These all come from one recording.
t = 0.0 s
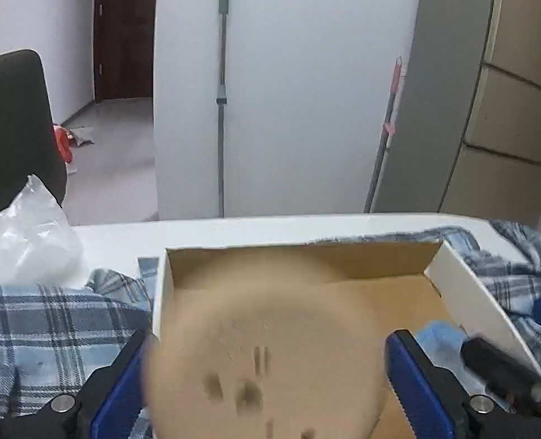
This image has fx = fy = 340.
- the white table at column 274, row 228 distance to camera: 14.1in
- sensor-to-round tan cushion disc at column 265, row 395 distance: 3.7in
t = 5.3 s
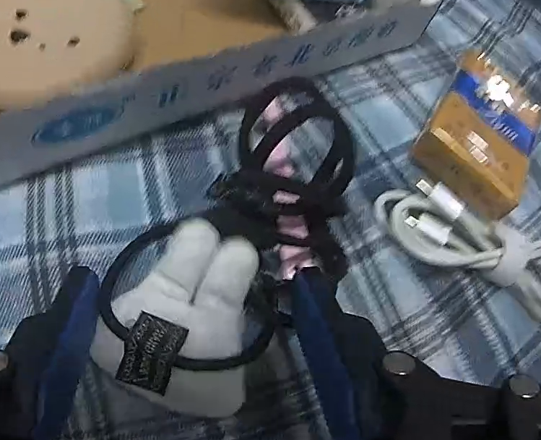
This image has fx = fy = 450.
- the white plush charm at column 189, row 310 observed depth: 4.6in
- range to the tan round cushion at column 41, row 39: 5.8in
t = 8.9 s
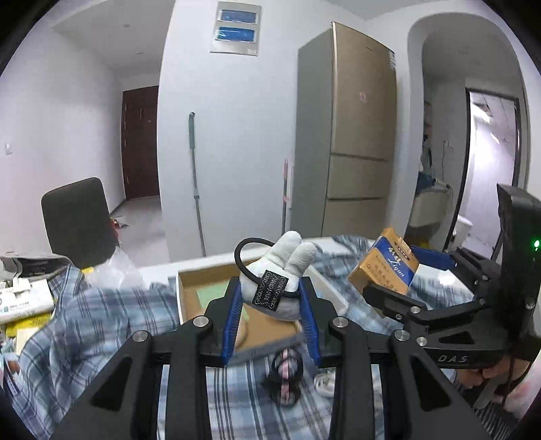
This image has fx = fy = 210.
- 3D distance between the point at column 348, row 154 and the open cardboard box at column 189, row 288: 40.2in
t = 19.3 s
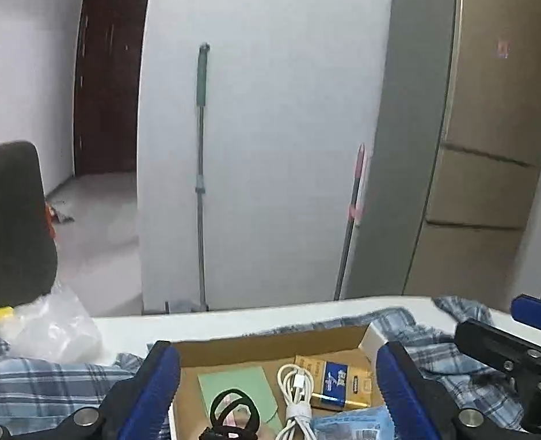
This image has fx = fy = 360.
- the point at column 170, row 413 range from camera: 10.0in
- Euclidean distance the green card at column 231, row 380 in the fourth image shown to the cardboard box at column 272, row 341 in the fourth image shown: 2.5in
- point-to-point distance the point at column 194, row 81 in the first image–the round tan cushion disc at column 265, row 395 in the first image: 48.1in
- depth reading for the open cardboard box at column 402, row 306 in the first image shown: 10.3in
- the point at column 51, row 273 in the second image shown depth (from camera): 5.1in
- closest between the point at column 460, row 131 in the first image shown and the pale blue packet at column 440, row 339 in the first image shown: The pale blue packet at column 440, row 339 in the first image shown
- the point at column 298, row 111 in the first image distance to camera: 49.5in
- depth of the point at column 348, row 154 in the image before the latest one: 40.5in
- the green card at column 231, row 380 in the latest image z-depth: 13.3in
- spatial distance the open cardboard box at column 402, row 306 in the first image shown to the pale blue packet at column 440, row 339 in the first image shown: 3.3in
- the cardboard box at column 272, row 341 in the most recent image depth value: 14.7in
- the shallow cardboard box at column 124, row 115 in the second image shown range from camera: 5.5in
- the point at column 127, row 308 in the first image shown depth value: 8.3in
